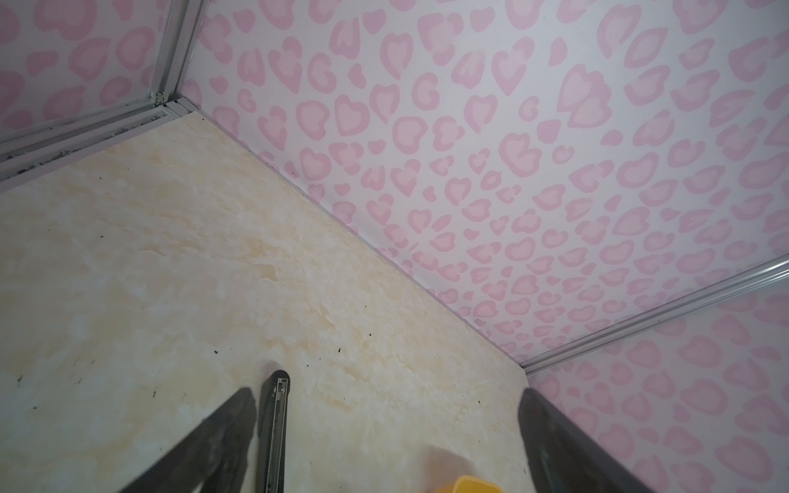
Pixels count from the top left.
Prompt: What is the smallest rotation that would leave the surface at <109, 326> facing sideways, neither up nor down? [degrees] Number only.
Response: 90

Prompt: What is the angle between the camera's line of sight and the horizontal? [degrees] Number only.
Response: 30

